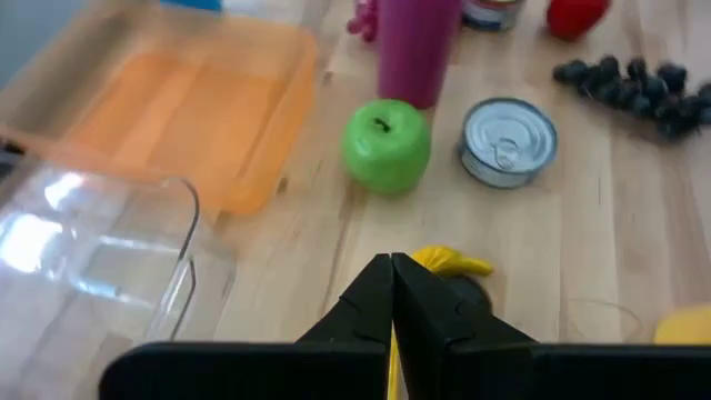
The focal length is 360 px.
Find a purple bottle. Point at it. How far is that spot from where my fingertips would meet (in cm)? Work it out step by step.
Where the fingertips would meet: pixel (391, 266), depth ≈ 11.0 cm
Purple bottle: pixel (418, 22), depth ≈ 30.7 cm
Forward = object depth - fingertip depth = 30.7 - 11.0 = 19.7 cm
Right of the fingertips ≈ 4.1 cm
Down from the fingertips ≈ -17.4 cm
Straight-line distance = √(forward² + right² + down²) = √(19.7² + 4.1² + (-17.4)²) = 26.6 cm
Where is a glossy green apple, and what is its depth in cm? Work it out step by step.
Pixel: (386, 138)
Opposite edges: (386, 100), (386, 193)
Size in pixels = 193 - 100 = 93 px
True size ≈ 8.0 cm
Distance from the camera = focal length · true size / size in pixels = 360 · 8.0 / 93 = 31.0 cm
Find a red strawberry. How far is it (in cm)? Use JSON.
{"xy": [576, 16], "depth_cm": 39.9}
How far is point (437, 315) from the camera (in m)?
0.068
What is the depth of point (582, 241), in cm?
31.6
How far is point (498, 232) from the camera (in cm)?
32.2
